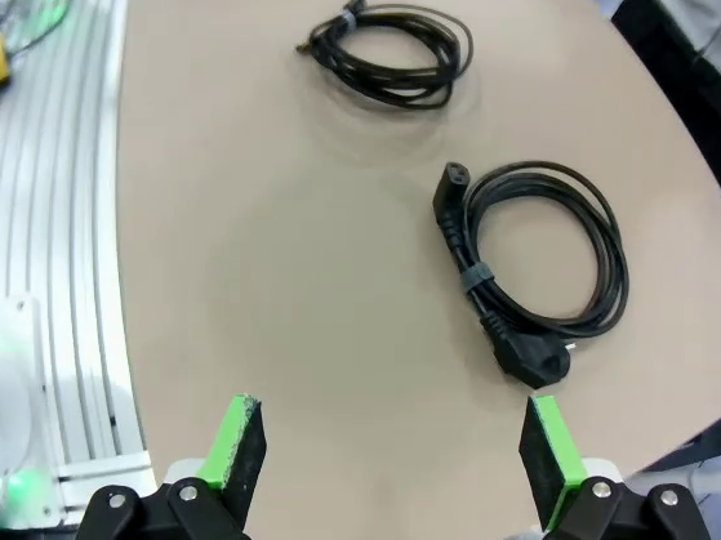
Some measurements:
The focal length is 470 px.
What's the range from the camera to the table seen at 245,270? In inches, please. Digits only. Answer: 12.1
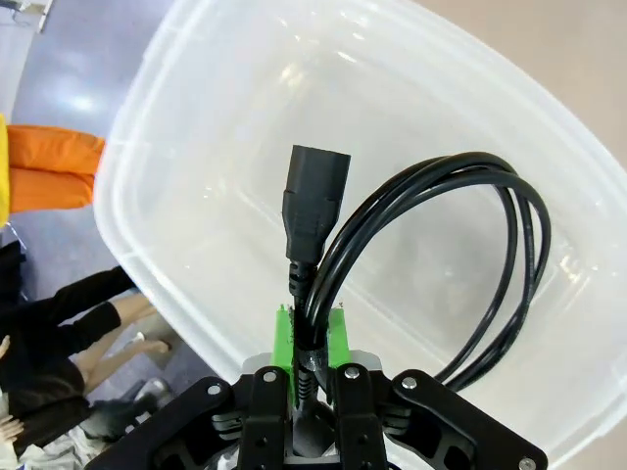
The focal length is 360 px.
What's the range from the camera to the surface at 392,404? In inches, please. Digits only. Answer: 3.8
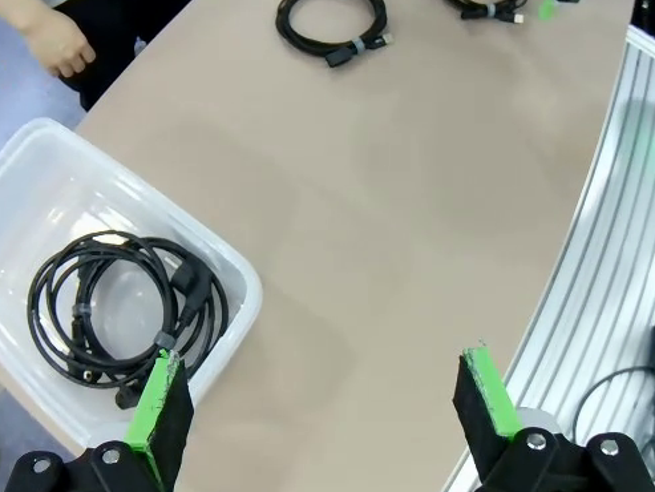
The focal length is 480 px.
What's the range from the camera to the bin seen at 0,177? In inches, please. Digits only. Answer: 16.8
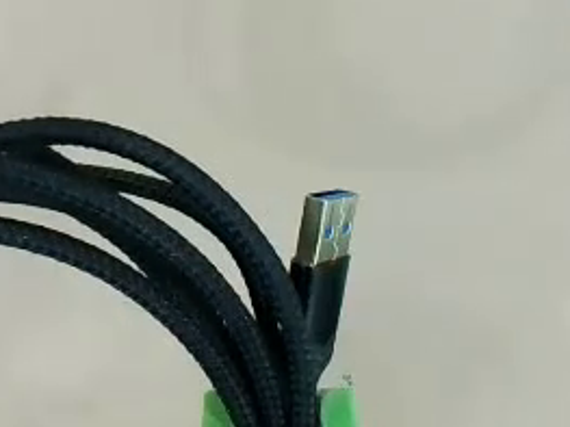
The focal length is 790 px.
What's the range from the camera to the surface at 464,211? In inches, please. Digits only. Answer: 13.6
